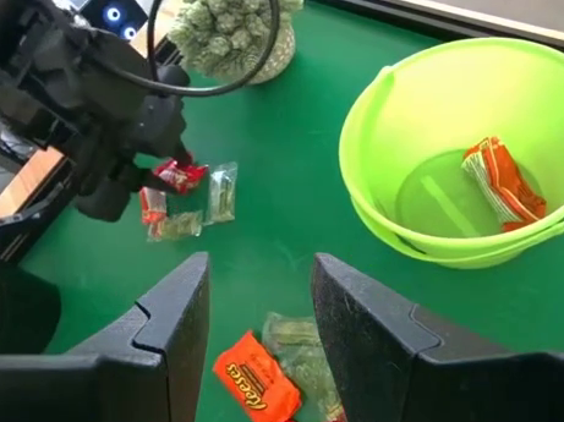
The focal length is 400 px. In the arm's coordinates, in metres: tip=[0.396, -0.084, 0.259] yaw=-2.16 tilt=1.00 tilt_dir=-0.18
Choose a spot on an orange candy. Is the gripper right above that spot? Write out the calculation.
Orange candy: pixel (500, 180)
Going straight down, the gripper lands at: (426, 376)
Error right in the image ≈ 0.089 m
Error up in the image ≈ 0.133 m
Image right, in the arm's axes = (cos(yaw), sin(yaw)) = (cos(-2.16), sin(-2.16)) = (-0.556, -0.831)
Image up, in the arm's axes = (-sin(yaw), cos(yaw)) = (0.831, -0.556)
Move = error right × image right + error up × image up = 0.089 × (-0.556, -0.831) + 0.133 × (0.831, -0.556) = (0.061, -0.148) m
New position = tip + move = (0.396, -0.084) + (0.061, -0.148) = (0.457, -0.232) m
Distance to move = √(0.061² + (-0.148)²) = 0.160 m
Lined up (within 0.02 m)? 0.160 ≥ 0.02, so no
